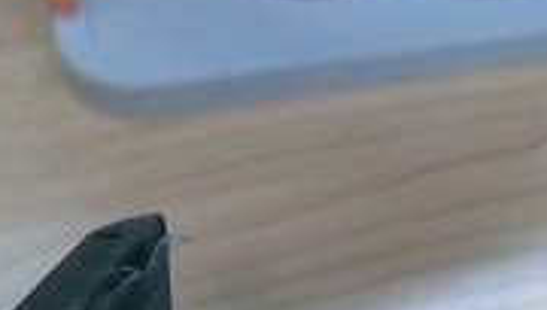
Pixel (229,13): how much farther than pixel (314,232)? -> Approximately 3.7 cm.
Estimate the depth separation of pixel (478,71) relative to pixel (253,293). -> 5.4 cm, approximately.
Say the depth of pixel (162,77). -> About 17.8 cm.
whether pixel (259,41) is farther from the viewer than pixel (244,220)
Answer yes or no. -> Yes
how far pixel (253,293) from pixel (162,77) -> Looks like 6.3 cm.
